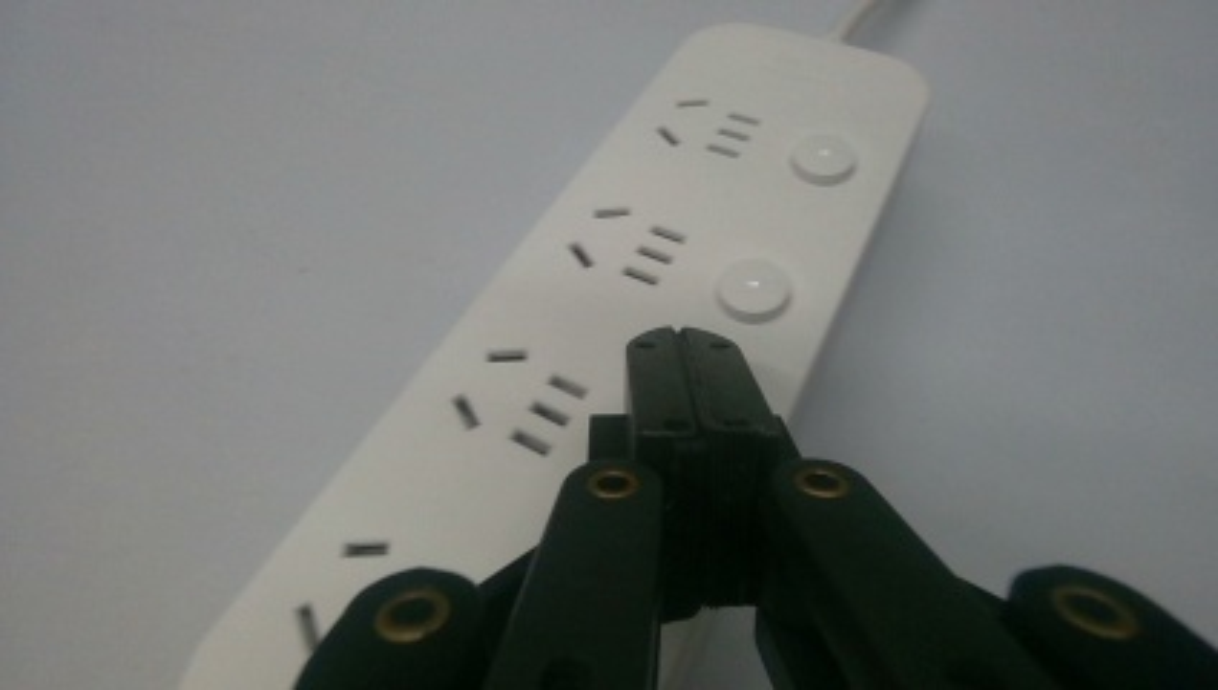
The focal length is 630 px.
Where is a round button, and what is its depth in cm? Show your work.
Location: (754, 283)
Endpoints: (730, 266), (777, 313)
Size in pixels = sqrt((777 - 730)^2 + (313 - 266)^2) = 66 px
Real size ≈ 1.4 cm
Distance = focal length * real size / size in pixels = 630 * 1.4 / 66 = 13.4 cm
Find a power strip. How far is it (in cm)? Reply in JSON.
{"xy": [705, 231], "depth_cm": 13.6}
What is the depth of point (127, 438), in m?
0.154
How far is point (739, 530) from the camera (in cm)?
7.6
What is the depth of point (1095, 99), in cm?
19.6
